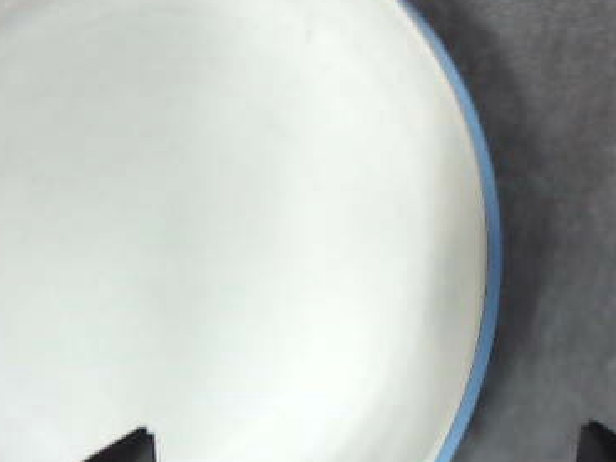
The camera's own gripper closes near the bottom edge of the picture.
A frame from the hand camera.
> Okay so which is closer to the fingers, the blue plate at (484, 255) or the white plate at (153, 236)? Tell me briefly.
The blue plate is the closer one.
